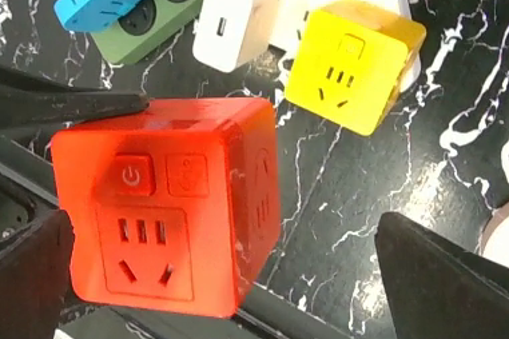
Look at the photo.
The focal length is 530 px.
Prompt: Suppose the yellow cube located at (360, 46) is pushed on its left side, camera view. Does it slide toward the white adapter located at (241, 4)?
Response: no

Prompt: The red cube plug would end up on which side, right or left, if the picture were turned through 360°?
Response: left

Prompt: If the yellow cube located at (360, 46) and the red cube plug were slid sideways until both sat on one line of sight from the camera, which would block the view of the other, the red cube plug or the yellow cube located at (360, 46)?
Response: the red cube plug

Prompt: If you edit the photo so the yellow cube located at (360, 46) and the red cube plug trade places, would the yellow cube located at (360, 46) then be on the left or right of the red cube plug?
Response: left

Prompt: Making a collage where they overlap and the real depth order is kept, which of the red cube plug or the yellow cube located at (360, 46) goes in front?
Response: the red cube plug

